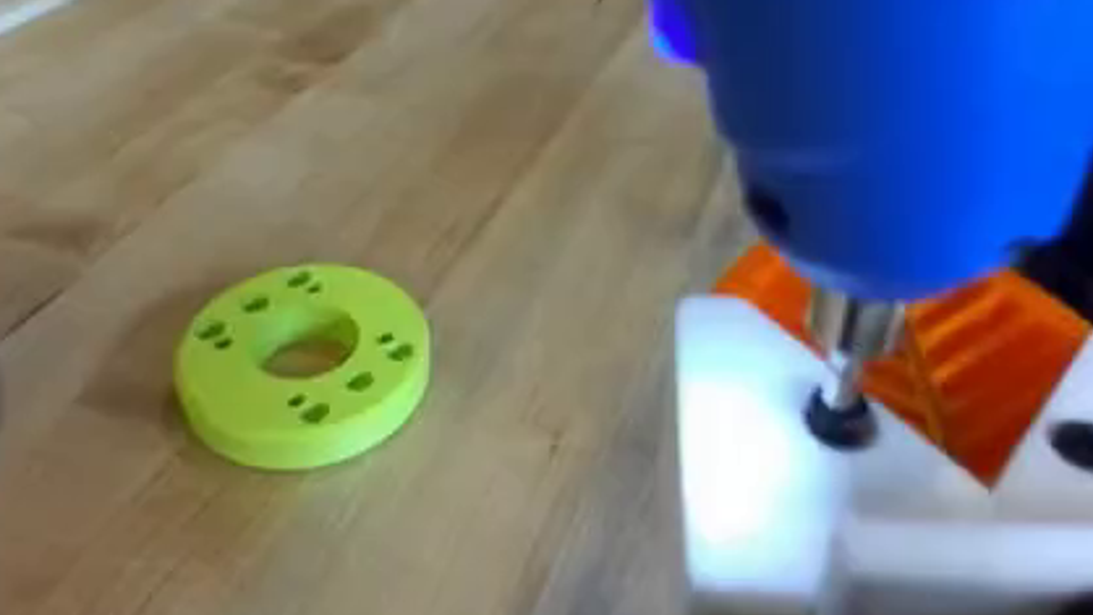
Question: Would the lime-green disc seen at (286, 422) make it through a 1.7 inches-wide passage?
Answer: No.

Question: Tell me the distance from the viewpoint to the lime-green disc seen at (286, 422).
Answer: Roughly 31.8 centimeters.

